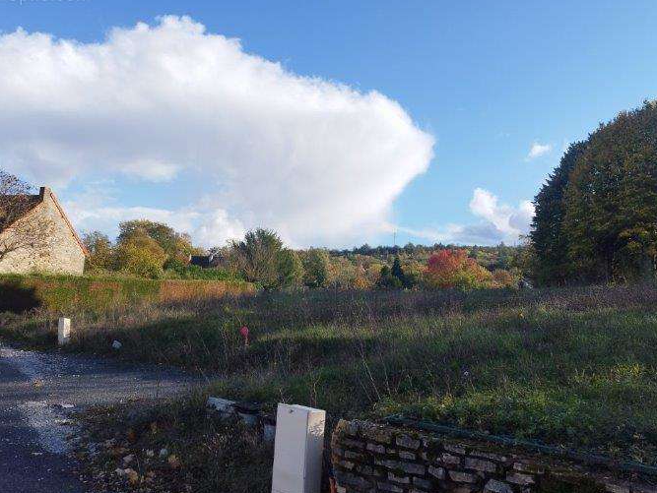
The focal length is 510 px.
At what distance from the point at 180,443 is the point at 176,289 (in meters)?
21.1

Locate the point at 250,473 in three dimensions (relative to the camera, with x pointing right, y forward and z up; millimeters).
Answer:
(-774, 5035, -2263)

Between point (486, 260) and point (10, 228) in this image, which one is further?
point (486, 260)

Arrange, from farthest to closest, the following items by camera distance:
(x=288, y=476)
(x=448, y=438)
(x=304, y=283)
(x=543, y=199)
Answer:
1. (x=304, y=283)
2. (x=543, y=199)
3. (x=288, y=476)
4. (x=448, y=438)

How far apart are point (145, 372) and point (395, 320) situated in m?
5.75

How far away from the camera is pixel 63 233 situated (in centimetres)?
3084

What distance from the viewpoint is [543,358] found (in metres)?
5.96

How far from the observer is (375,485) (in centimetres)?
381

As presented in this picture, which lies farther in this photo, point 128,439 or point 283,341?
point 283,341

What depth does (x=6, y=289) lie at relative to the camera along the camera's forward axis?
2276 cm

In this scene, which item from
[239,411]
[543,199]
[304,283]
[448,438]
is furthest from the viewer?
[304,283]

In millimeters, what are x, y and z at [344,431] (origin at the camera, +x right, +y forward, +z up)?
(125, 4080, -1482)

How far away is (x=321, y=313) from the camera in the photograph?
12464 mm

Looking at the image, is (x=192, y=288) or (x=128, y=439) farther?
(x=192, y=288)

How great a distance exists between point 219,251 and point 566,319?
188ft

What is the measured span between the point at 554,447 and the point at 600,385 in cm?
158

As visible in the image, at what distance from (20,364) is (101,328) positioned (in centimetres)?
263

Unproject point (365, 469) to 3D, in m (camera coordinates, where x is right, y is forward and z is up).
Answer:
(0.28, 3.88, -1.70)

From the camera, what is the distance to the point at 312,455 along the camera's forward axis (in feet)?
14.3

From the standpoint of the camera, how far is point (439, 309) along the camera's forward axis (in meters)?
11.1

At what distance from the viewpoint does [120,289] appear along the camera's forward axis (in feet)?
79.9

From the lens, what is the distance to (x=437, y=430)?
12.8 ft

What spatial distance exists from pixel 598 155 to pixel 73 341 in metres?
16.7
